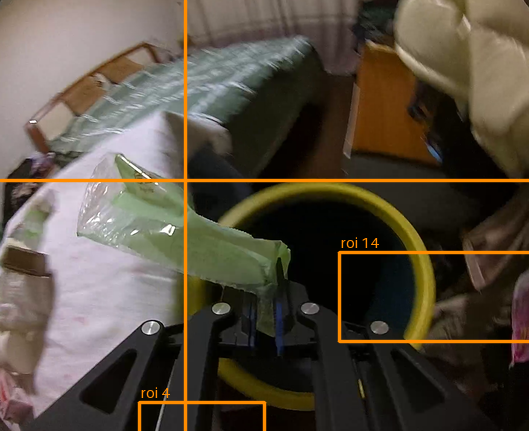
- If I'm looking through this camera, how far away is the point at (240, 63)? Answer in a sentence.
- That's 115.9 centimetres.
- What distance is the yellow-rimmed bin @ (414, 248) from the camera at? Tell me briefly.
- 17.9 centimetres, roughly.
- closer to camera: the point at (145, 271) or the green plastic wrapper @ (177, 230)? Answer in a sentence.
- Pretty sure it's the green plastic wrapper @ (177, 230).
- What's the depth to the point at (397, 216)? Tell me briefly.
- Looks like 20.4 centimetres.
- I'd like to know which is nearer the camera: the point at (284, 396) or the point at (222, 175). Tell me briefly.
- Should be the point at (284, 396).
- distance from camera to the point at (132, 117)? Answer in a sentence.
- The point at (132, 117) sits about 102.7 centimetres away.
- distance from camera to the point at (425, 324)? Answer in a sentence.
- The camera is 13.3 centimetres from the point at (425, 324).
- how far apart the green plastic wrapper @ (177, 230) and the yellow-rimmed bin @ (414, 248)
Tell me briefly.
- Close to 20.5 centimetres.
